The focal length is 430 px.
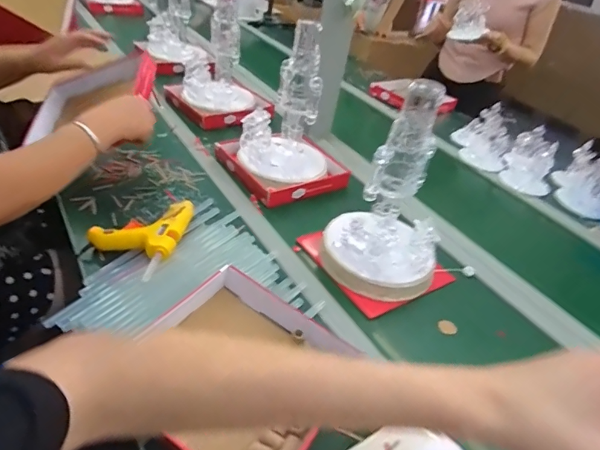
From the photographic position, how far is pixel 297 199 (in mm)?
948

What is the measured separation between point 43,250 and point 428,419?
34.74 inches

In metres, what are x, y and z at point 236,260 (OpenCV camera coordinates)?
(-0.107, 0.061, 0.730)

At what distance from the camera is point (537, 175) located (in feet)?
3.779

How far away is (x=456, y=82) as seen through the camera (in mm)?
1608

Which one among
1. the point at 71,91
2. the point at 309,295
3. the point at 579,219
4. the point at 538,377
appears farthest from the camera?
the point at 579,219

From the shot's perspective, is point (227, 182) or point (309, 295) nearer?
point (309, 295)

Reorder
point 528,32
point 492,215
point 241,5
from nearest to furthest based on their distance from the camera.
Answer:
point 492,215 < point 528,32 < point 241,5

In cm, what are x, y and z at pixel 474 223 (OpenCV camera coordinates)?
(53.0, -0.5, 130.8)

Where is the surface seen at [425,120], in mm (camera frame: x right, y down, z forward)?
(190, -158, 651)

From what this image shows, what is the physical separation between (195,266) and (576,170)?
3.534 ft

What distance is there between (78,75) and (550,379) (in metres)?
0.992

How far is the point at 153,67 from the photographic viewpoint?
85.4cm

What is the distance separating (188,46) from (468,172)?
1.062 metres

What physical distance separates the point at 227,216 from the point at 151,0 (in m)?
2.042

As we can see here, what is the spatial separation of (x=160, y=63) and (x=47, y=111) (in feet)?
2.075

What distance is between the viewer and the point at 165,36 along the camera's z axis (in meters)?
1.544

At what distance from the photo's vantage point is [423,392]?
0.263 metres

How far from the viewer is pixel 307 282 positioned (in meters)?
0.738

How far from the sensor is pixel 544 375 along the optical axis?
0.862 feet

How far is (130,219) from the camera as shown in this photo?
804 millimetres

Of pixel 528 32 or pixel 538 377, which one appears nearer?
pixel 538 377

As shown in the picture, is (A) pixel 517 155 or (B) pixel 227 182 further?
(A) pixel 517 155
